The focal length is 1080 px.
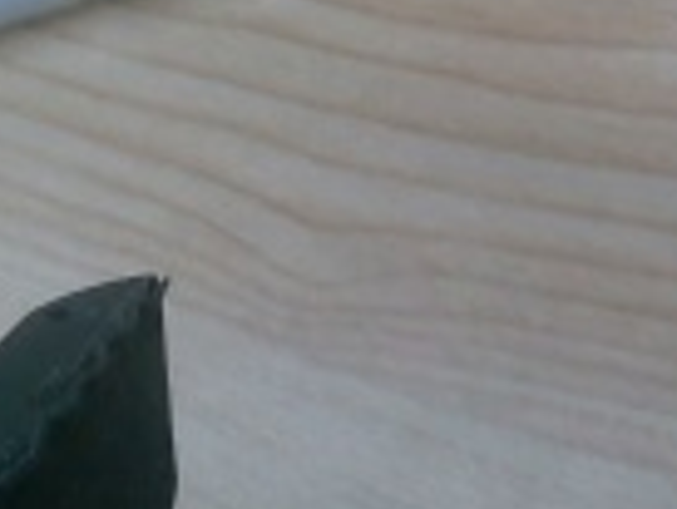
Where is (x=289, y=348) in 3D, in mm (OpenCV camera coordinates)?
(-6, 12, 137)

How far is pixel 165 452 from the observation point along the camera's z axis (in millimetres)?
95

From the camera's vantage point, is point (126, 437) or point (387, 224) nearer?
point (126, 437)

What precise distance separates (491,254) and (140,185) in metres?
0.05

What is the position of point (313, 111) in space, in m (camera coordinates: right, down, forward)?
(-0.003, -0.021, 0.158)

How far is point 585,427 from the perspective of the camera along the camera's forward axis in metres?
0.13

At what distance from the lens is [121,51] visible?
0.17m

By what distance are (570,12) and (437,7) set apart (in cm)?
2.1

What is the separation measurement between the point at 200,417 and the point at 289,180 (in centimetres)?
3.7

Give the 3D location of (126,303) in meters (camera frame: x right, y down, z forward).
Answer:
(-0.017, 0.004, 0.091)

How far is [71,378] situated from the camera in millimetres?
80

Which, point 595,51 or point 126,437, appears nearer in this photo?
point 126,437

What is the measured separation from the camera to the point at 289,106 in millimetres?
158

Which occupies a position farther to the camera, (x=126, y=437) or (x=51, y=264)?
(x=51, y=264)

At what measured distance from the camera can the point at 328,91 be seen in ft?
0.52

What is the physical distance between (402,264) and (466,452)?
0.091 feet

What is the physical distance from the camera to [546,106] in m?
0.15

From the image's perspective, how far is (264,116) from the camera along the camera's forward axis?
6.22 inches

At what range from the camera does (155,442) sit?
93mm

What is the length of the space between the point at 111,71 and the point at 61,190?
0.02 metres
